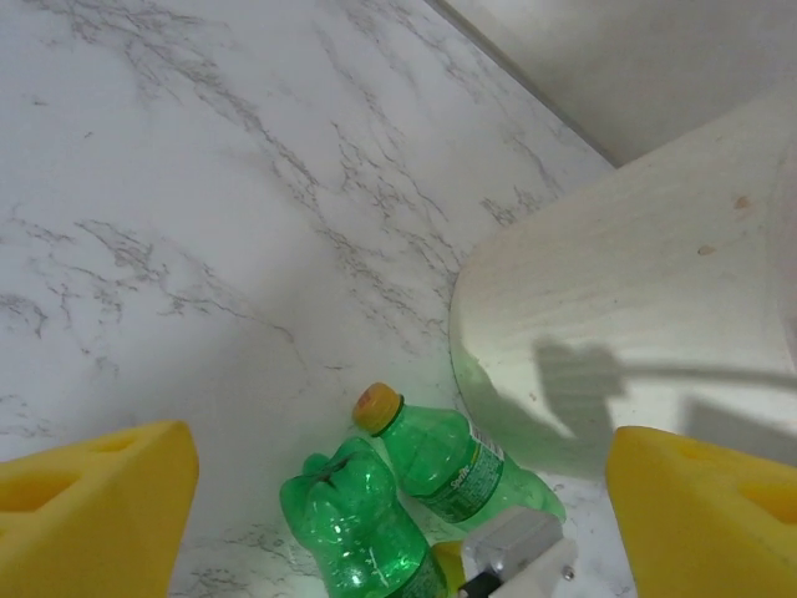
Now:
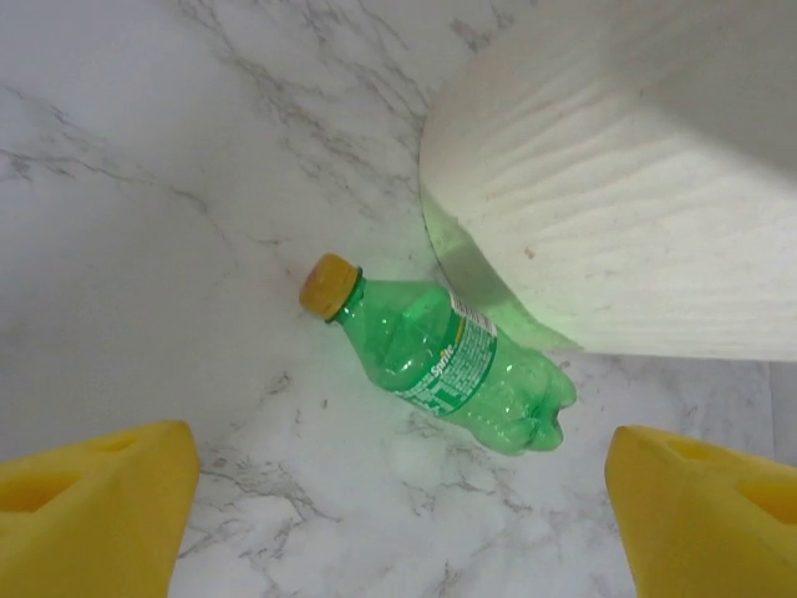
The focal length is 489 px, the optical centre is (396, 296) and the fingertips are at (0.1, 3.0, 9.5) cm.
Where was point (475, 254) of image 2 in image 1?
[490, 391]
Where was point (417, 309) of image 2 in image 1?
[443, 433]
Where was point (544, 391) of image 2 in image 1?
[540, 510]
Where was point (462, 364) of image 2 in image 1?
[475, 481]
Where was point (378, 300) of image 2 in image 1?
[414, 423]
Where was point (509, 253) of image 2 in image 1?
[517, 394]
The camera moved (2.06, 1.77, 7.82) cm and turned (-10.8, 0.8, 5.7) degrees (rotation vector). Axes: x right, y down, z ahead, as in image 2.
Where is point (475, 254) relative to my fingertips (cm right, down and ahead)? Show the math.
In image 1: (490, 391)
Lens distortion: small
Without the rotation = (490, 391) rotated by (10.8, -0.8, -5.7) degrees = (486, 288)
Shift in y = 288 - 254 = 34 px
Pixels from centre = 288 - 296 = -8 px
Depth = (focal length * move down - pixels from centre * move ahead) / shift = (489 * 1.77 - (-8) * 7.82) / 34 = (865.53 - (-62.56)) / 34 = 928.09 / 34 = 27.3 cm
Right of the camera = (x - centre x) * depth / focal length = (475 - 396) * 27.3 / 489 = 4.4 cm
Down from the camera = (y - centre y) * depth / focal length = (254 - 296) * 27.3 / 489 = -2.3 cm
From the fingertips = (right, down, depth) - fingertips = (4.4, -2.3, 27.3) - (0.1, 3.0, 9.5) = (4.3, -5.3, 17.8) cm
Between the fingers? no
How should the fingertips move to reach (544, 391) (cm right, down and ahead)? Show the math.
In image 1: (540, 510)
Lens distortion: small
Without the rotation = (540, 510) rotated by (10.8, -0.8, -5.7) degrees = (539, 393)
Shift in x = 539 - 544 = -5 px, too small to triangulate
Depth by eye ≈ 26.4 cm
Right of the camera = (x - centre x) * depth / focal length = (544 - 396) * 26.4 / 489 = 8.0 cm
Down from the camera = (y - centre y) * depth / focal length = (391 - 296) * 26.4 / 489 = 5.1 cm
From the fingertips = (right, down, depth) - fingertips = (8.0, 5.1, 26.4) - (0.1, 3.0, 9.5) = (7.9, 2.1, 16.9) cm
Between the fingers? no
